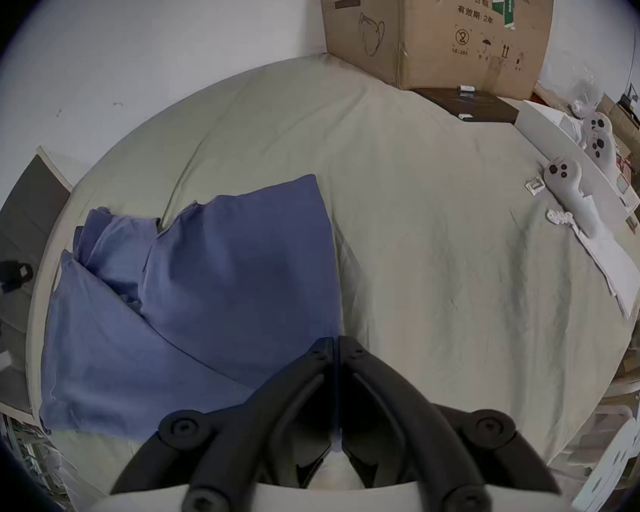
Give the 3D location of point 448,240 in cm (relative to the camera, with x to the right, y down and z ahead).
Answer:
(11.0, -1.3, 16.3)

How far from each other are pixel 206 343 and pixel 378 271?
14.8cm

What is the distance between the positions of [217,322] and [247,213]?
10.4 centimetres

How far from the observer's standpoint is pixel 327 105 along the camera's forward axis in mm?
308

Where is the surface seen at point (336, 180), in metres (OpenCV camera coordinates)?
(0.017, -0.078, 0.212)

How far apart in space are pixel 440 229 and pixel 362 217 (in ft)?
0.232

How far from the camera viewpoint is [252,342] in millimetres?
145

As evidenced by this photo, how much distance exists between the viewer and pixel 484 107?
281 mm

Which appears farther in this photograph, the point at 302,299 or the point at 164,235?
the point at 164,235

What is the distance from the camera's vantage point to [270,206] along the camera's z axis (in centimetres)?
20.1

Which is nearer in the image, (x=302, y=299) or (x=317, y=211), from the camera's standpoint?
(x=302, y=299)

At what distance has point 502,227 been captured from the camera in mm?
159

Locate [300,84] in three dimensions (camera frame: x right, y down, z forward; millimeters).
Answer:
(-51, -391, 392)

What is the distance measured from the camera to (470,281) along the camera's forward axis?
5.63 inches

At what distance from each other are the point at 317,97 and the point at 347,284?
1.194ft

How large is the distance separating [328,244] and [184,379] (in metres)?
0.167

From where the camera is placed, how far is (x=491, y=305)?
0.131 m

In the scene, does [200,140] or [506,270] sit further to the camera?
[200,140]

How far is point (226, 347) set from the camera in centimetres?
14.6

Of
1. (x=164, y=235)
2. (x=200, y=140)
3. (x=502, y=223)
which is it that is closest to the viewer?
(x=502, y=223)

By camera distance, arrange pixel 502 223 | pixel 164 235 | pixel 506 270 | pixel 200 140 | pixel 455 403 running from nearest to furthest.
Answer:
pixel 455 403
pixel 506 270
pixel 502 223
pixel 164 235
pixel 200 140

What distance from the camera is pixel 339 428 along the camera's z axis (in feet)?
0.285

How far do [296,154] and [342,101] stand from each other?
0.568ft
